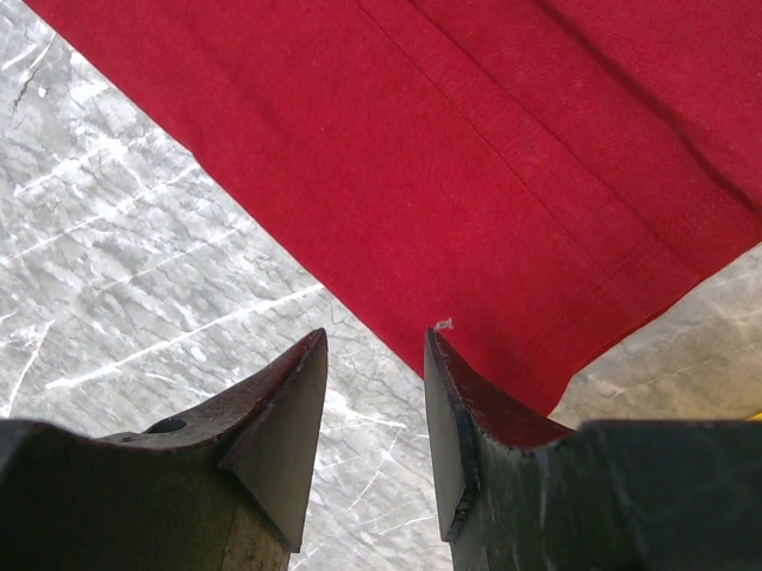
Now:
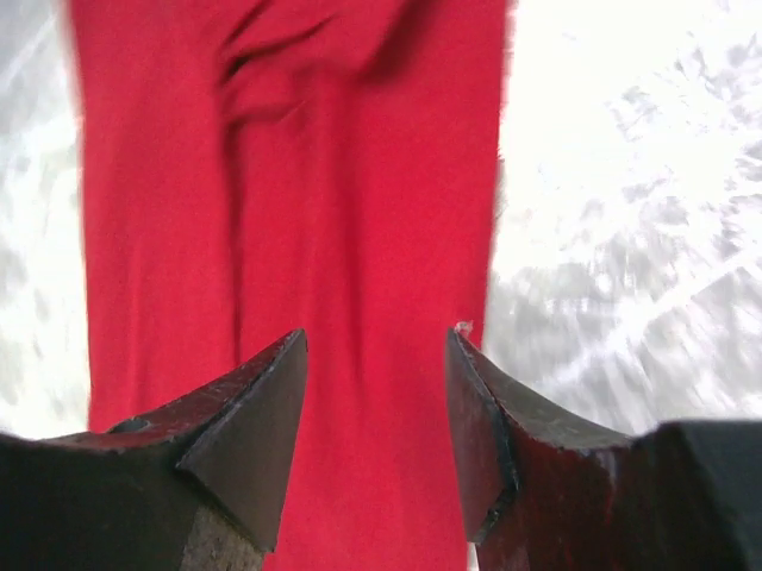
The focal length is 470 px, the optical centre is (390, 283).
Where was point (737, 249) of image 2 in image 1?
out of view
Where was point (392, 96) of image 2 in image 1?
out of view
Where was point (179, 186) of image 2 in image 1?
out of view
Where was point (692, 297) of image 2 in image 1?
out of view
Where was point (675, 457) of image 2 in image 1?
on the gripper
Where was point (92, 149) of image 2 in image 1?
out of view
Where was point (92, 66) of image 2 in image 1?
out of view
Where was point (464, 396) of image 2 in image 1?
on the gripper
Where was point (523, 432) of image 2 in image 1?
on the gripper
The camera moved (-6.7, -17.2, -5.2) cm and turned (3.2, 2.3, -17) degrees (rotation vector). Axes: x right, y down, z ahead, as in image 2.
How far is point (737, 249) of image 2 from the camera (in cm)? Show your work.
In image 1: out of view, so can't triangulate
Estimated depth ≈ 21.1 cm
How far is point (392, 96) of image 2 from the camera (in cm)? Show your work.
In image 1: out of view, so can't triangulate
Estimated depth ≈ 22.8 cm
